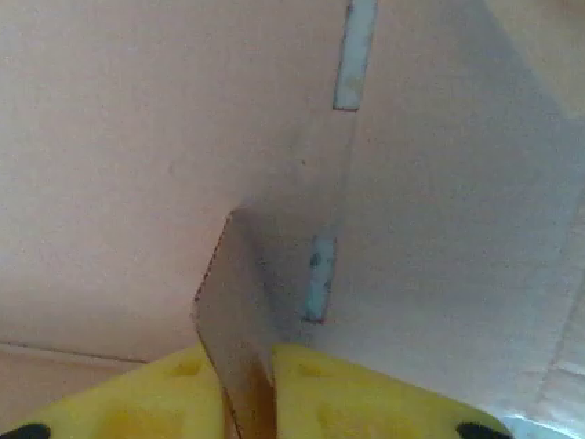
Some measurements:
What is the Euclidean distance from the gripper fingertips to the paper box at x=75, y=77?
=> 6.0 cm
